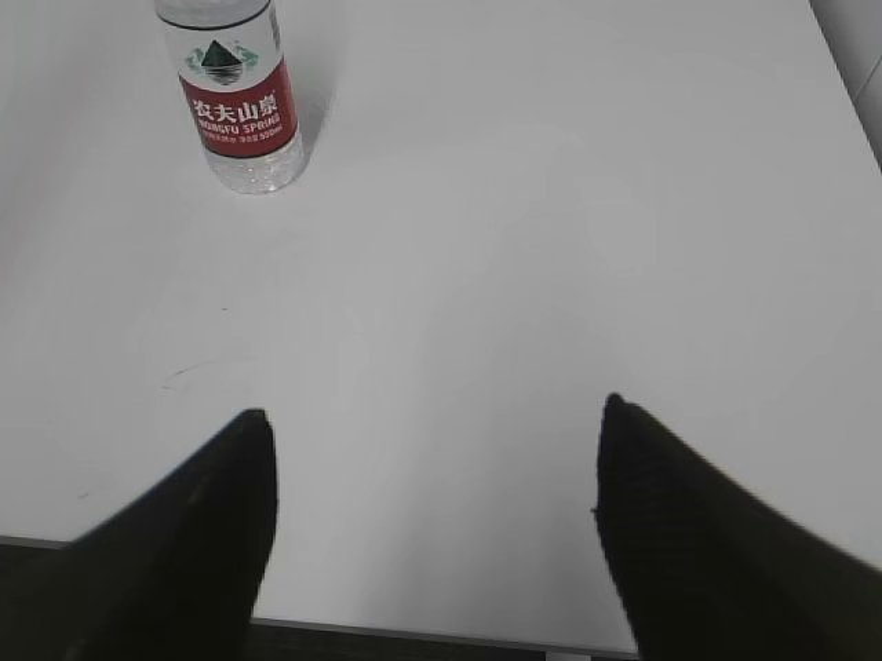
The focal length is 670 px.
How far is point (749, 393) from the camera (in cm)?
38.3
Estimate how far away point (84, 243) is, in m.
0.435
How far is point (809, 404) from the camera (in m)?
0.380
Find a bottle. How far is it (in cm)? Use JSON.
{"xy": [237, 99], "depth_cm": 38.7}
